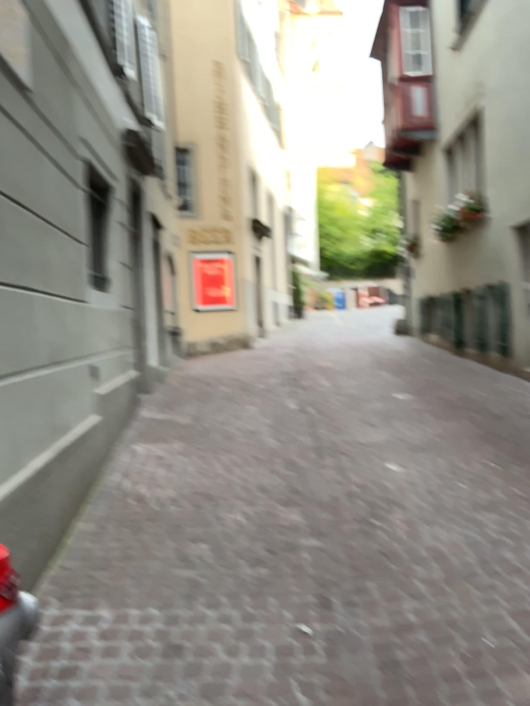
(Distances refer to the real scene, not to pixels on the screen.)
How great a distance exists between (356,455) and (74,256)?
2.60 meters

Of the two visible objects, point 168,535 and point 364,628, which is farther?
point 168,535

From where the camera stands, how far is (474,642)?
7.42 ft

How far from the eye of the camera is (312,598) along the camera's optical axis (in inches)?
105

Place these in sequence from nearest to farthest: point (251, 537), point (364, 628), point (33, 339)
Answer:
point (364, 628), point (33, 339), point (251, 537)

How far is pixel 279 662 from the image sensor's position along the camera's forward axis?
87.0 inches

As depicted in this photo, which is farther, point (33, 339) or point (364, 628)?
point (33, 339)

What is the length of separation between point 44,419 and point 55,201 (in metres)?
1.31

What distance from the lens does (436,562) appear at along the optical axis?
9.61 feet

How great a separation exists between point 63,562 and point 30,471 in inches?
23.5

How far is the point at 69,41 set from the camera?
13.4 ft

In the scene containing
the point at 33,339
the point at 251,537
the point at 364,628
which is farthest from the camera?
the point at 251,537

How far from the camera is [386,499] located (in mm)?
3811

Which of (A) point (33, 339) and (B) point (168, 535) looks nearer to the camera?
(A) point (33, 339)

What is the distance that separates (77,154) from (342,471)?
2934 mm

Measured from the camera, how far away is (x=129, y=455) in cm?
487

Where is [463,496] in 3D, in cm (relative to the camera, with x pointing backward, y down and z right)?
(-375, 92, 124)

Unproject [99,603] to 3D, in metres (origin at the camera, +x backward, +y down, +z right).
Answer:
(-2.62, 1.12, -0.73)

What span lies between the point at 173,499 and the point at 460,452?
224cm

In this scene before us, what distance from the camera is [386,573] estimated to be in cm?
286

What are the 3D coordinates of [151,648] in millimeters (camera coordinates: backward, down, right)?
(-2295, 1146, -440)

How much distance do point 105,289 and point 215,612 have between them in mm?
3053

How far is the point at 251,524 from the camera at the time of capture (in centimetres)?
350
